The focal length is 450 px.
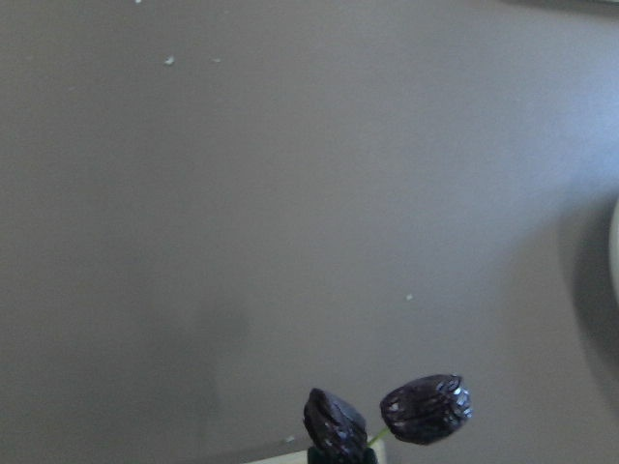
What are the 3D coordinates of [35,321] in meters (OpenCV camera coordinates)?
(-0.131, 0.041, 0.214)

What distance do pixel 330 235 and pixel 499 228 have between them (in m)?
0.12

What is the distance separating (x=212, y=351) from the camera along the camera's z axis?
0.23 meters

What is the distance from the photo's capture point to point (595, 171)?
1.160ft

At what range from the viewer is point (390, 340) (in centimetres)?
26.0

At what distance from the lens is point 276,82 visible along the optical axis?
295mm

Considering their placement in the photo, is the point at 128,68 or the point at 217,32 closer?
the point at 128,68

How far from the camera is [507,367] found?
0.905 ft

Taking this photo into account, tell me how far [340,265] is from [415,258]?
1.98 inches

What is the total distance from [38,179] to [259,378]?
0.510 ft

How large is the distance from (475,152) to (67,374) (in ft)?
0.95

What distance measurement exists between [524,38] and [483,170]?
145mm

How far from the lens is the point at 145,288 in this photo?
233mm

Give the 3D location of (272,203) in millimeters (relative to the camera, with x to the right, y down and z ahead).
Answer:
(-22, -19, 267)

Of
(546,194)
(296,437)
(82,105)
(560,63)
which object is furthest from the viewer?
(560,63)

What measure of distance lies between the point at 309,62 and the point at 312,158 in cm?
7.4

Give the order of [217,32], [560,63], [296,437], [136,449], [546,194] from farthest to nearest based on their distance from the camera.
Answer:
1. [560,63]
2. [546,194]
3. [217,32]
4. [296,437]
5. [136,449]

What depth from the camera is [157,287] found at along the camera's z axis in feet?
0.77

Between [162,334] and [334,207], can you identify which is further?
[334,207]

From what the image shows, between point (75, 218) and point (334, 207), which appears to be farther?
point (334, 207)

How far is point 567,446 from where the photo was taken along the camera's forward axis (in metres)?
0.27

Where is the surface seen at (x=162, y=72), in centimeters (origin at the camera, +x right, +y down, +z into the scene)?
(-9.0, -9.9, 27.4)

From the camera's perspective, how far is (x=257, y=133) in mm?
279
